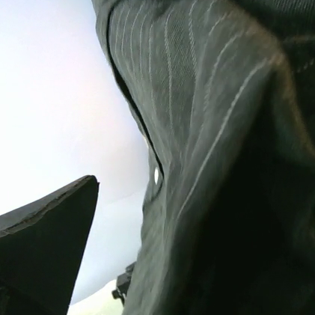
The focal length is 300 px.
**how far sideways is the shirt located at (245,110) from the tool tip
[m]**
right 0.016 metres

